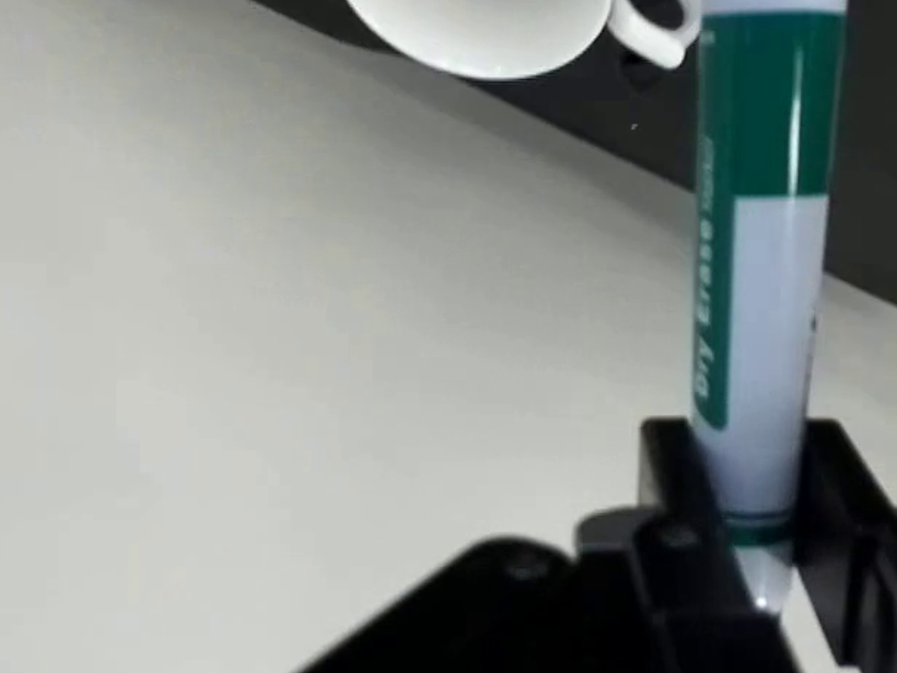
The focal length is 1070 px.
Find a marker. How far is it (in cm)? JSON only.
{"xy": [773, 108], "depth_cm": 13.2}
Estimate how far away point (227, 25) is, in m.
0.590
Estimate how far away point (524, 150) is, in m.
0.645
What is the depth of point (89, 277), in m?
0.537
